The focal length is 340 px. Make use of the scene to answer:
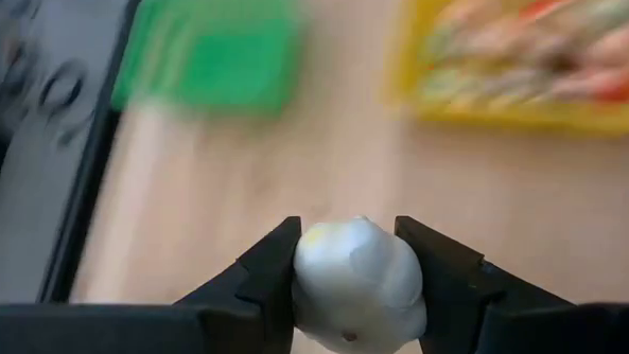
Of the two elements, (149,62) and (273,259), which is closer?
(273,259)

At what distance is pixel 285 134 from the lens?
0.299m

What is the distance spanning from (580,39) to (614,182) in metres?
0.092

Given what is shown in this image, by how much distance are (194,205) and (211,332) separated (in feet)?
0.956

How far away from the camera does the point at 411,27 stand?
234 mm

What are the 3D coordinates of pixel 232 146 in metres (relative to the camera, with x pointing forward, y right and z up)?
(0.316, -0.075, 0.028)

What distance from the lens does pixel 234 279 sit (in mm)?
67

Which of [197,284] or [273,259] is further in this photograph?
[197,284]

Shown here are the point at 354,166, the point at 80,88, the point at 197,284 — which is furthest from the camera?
the point at 80,88

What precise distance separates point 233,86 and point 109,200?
0.575 feet

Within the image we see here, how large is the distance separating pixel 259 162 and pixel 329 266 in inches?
9.17

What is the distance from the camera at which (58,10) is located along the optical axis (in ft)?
6.911

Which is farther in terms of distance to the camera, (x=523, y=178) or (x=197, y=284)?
(x=197, y=284)

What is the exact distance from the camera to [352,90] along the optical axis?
28.6 centimetres

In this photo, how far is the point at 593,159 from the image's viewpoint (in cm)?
21.3

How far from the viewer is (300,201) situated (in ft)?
0.910

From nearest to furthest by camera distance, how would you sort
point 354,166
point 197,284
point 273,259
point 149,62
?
point 273,259 < point 354,166 < point 197,284 < point 149,62

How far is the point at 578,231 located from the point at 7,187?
2364mm

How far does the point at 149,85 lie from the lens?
0.326m

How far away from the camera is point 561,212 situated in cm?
21.2

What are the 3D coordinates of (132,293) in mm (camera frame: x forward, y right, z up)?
(313, -167, -106)

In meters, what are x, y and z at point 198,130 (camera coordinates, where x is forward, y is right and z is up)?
(0.335, -0.112, 0.045)

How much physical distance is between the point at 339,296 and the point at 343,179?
7.72 inches
